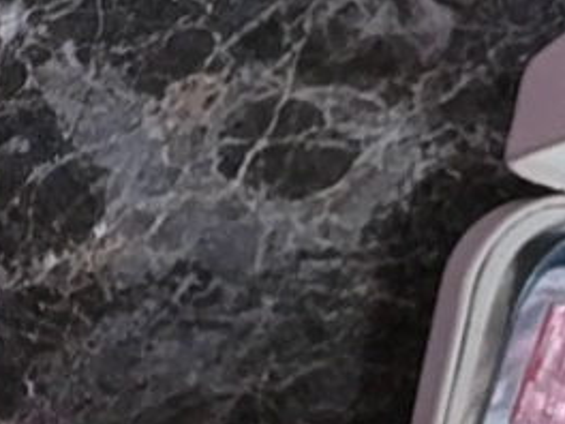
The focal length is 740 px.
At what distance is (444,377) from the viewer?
95 mm

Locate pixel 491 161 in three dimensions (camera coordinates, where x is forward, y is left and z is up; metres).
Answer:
(0.108, -0.031, 0.007)

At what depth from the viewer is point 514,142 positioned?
0.300 feet

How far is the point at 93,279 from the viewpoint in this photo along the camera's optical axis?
0.104 metres

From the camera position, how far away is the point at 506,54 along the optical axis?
0.108 meters

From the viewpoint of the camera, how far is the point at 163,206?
104 millimetres

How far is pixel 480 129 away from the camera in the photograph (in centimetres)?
10.8

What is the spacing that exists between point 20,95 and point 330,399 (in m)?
0.063

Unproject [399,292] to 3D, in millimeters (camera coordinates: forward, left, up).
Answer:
(106, -17, -12)

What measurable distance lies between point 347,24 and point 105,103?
3.8cm

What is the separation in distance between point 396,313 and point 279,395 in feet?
0.069

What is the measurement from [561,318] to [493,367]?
12 millimetres

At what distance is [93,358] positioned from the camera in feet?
0.339

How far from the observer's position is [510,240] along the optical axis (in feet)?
0.312

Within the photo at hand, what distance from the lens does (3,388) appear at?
0.336 ft

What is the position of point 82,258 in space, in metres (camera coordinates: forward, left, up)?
(0.104, 0.029, -0.007)

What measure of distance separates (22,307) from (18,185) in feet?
0.057

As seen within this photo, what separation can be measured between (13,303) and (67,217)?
0.015 m
